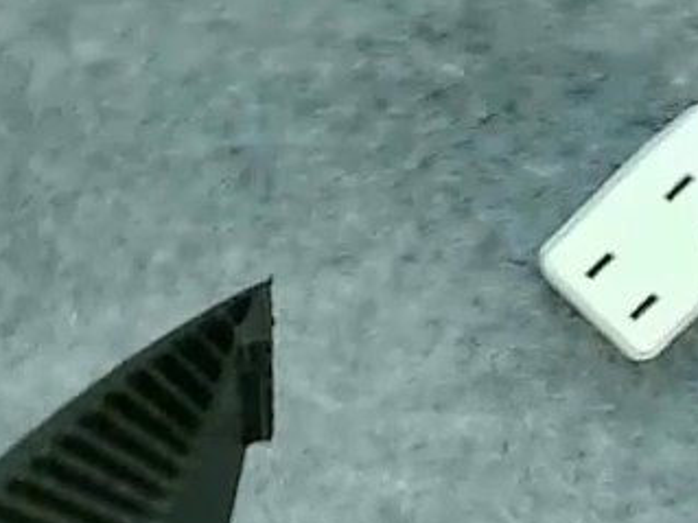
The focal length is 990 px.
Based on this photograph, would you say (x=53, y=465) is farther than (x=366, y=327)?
No

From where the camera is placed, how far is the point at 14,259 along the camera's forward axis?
241mm

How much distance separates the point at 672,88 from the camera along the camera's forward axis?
0.211m

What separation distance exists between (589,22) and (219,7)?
8.3 cm

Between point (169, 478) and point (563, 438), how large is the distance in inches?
5.61

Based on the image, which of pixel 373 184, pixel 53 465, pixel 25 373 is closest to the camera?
pixel 53 465

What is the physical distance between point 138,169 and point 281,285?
0.143 feet

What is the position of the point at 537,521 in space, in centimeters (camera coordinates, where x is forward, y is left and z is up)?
(22.9, -4.2, -5.8)

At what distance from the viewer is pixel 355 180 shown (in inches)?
8.79

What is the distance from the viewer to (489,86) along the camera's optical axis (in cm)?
21.7

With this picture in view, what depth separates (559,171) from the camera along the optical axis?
21.7 centimetres

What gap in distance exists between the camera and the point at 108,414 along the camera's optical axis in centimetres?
10.4

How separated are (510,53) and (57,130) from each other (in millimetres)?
108

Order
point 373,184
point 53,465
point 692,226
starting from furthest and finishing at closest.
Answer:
point 373,184, point 692,226, point 53,465

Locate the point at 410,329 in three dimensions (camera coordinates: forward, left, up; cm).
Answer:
(22.7, -1.4, -1.5)

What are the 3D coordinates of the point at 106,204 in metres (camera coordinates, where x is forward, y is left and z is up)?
(0.234, 0.058, 0.014)

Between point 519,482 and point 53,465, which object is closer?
point 53,465

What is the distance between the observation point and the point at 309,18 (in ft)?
0.723

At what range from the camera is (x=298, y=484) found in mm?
235

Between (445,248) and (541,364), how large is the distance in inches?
1.31

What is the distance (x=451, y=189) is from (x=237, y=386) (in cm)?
11.2

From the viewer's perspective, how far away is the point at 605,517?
8.86 inches

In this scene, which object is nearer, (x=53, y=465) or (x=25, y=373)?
(x=53, y=465)
